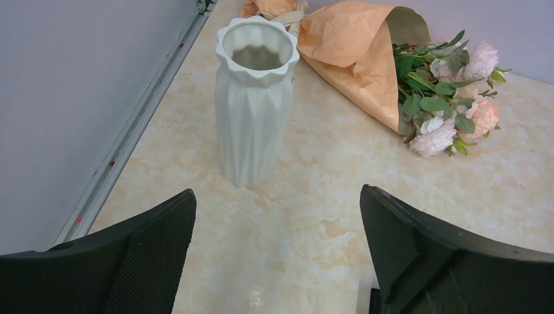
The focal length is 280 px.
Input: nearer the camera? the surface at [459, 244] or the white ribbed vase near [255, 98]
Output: The surface at [459, 244], by the look of it.
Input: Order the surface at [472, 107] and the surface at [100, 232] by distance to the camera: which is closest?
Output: The closer one is the surface at [100, 232].
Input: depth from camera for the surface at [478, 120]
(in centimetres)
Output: It's about 44.2 cm away.
